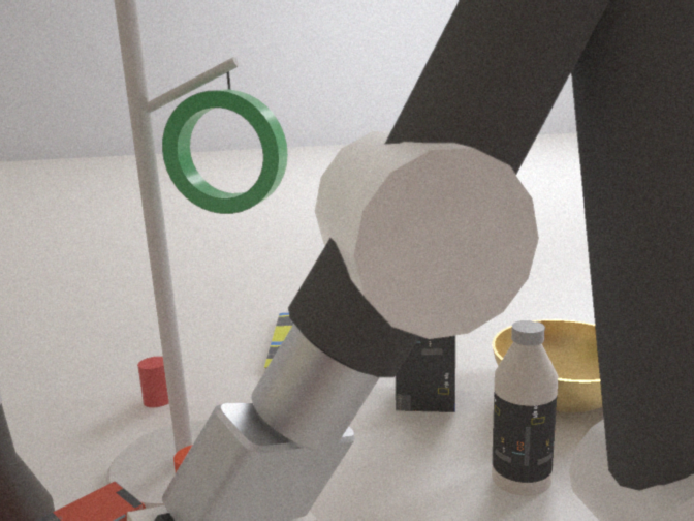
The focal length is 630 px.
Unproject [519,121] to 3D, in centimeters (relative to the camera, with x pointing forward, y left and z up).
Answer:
(28.1, -7.8, 6.3)

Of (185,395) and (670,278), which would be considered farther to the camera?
(185,395)

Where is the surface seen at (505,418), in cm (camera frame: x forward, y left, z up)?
(58.7, -15.0, -14.9)

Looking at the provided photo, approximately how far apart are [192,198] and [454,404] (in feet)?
1.30

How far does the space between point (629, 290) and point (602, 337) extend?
43mm

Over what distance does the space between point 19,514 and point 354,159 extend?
0.29 m

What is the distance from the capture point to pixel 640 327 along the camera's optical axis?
35.0 cm

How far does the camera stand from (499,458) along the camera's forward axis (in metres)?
0.60

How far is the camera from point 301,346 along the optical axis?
306 millimetres

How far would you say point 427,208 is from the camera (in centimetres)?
26.1

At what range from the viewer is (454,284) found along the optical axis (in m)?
0.27

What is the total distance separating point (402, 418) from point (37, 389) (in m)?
0.49

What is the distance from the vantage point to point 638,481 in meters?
0.39

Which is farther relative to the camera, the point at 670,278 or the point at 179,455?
the point at 179,455

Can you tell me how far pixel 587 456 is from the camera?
1.440 feet

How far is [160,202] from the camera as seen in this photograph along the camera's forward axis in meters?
0.59
